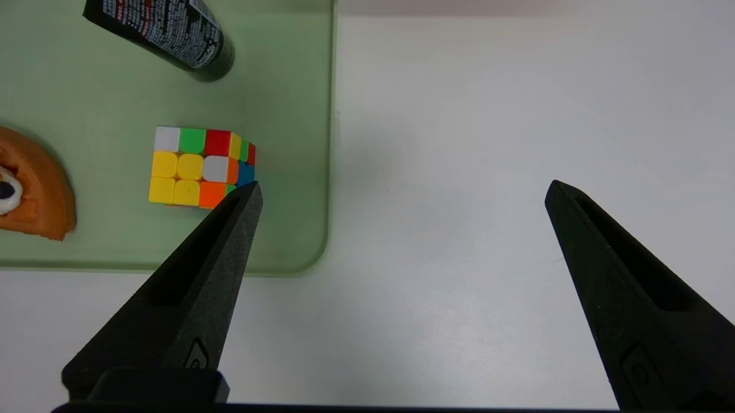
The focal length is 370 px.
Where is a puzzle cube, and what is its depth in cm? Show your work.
Position in the image: (202, 167)
Endpoints: (152, 163), (254, 173)
Size in pixels = sqrt((254 - 152)**2 + (173 - 163)**2) = 102 px
Real size ~ 7.4 cm
Depth = focal length * real size / size in pixels = 370 * 7.4 / 102 = 26.8 cm
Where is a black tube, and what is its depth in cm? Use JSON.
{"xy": [172, 26], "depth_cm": 24.6}
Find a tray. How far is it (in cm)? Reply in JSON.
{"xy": [90, 93], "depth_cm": 32.2}
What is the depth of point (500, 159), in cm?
31.5
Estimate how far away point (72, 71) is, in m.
0.32
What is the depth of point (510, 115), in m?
0.32
